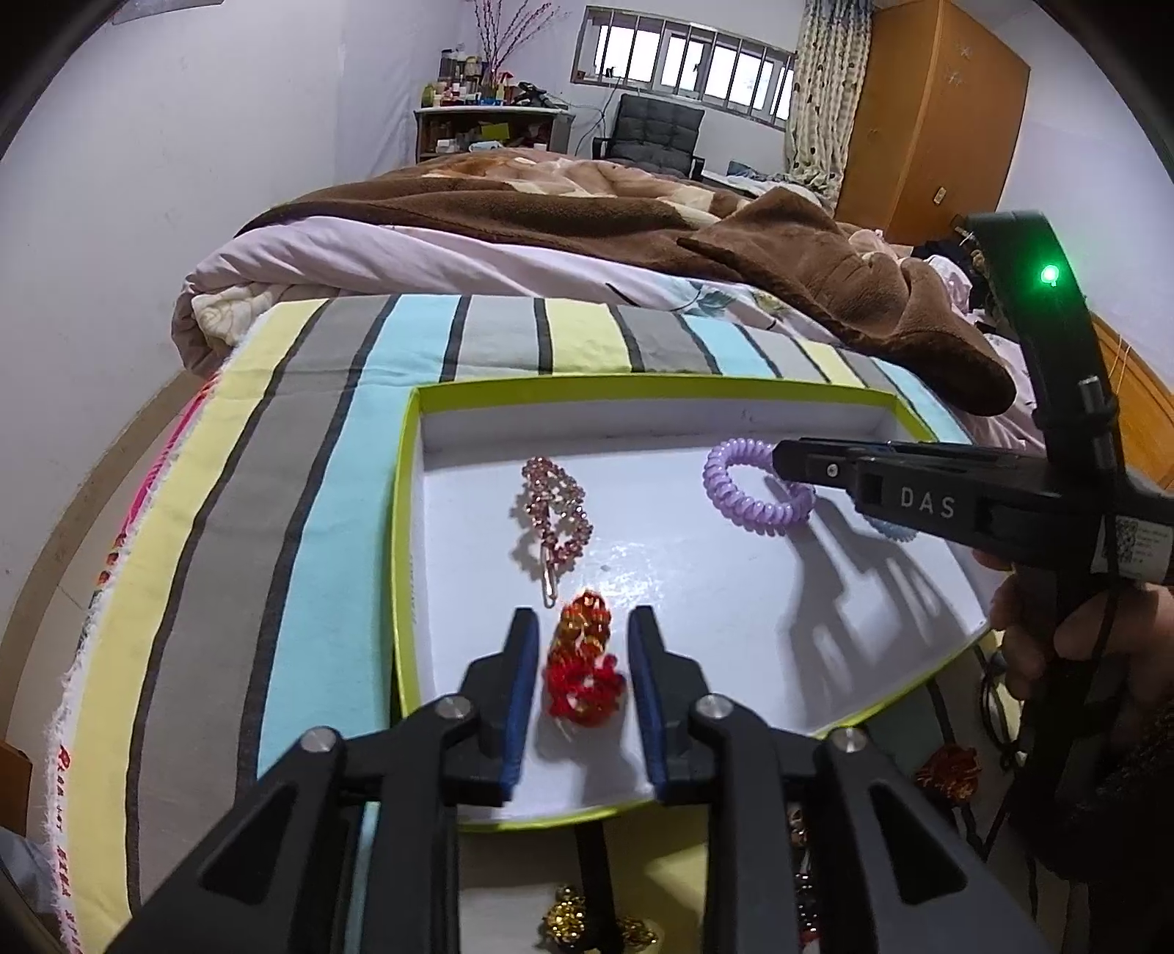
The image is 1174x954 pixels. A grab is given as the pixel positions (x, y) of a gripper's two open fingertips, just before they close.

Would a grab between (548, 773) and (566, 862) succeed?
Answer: Yes

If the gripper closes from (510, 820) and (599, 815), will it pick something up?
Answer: No

